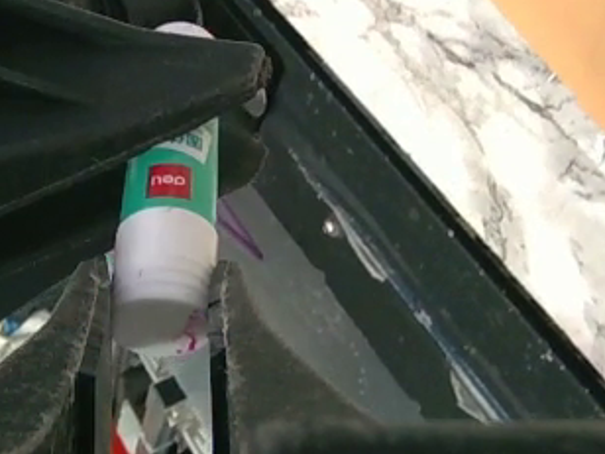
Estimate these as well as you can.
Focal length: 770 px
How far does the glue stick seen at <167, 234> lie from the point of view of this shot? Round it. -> 6 inches
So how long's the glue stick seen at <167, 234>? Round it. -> 2 inches
